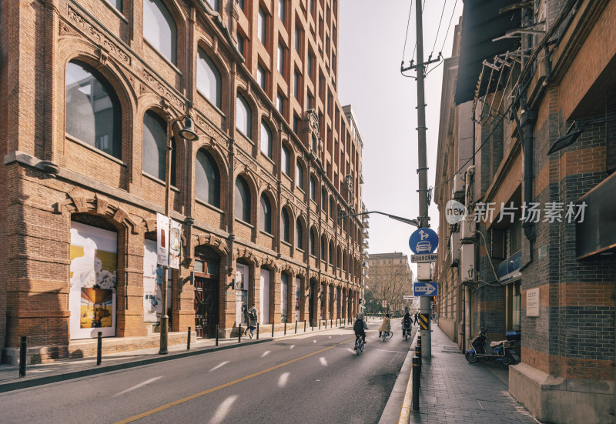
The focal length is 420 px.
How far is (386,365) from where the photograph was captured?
12992 mm

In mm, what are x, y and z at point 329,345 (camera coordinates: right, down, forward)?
(957, 6057, 18844)

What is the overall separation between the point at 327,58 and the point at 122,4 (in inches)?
1387

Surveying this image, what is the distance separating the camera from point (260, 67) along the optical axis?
29188 millimetres

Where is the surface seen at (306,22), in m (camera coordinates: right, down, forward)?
(-0.18, -17.88, 39.34)

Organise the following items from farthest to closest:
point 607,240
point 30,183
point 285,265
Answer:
point 285,265 > point 30,183 > point 607,240

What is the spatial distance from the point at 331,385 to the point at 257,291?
673 inches

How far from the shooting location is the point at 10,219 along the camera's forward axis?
11000mm

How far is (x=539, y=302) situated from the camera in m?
7.29

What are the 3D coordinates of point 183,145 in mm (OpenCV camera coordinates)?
(-5603, -2984, 18781)

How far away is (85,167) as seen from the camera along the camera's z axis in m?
13.4

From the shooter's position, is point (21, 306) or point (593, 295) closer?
point (593, 295)

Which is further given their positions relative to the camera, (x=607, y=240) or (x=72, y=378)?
(x=72, y=378)

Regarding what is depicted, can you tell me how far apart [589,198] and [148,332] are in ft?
48.8

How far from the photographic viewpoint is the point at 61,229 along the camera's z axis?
12.0m

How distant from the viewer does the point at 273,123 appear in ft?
97.3

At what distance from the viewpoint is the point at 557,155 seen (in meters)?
6.93

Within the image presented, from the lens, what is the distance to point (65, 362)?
11141 millimetres

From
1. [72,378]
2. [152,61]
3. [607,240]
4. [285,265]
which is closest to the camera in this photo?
[607,240]

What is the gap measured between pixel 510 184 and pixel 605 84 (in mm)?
4833

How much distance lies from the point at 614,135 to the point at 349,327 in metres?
37.2

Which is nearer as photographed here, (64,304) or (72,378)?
(72,378)

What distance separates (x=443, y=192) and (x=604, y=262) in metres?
34.6
